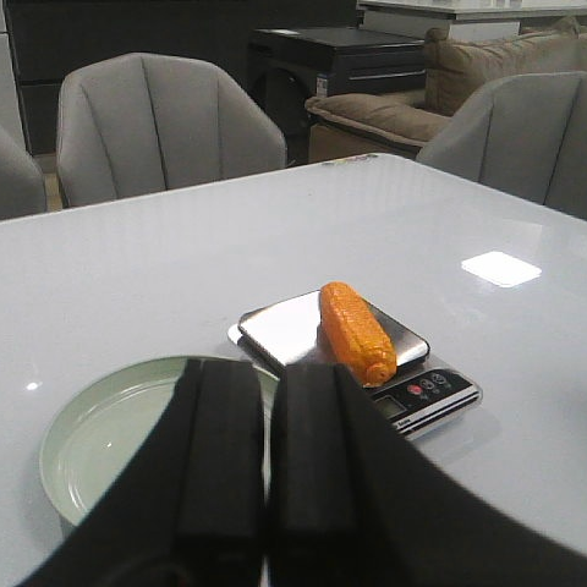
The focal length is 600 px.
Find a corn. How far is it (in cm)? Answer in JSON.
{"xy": [358, 339], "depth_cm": 47.6}
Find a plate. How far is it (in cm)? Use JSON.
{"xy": [94, 434], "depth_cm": 46.6}
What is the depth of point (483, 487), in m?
0.446
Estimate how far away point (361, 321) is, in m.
0.499
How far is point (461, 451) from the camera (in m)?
0.477
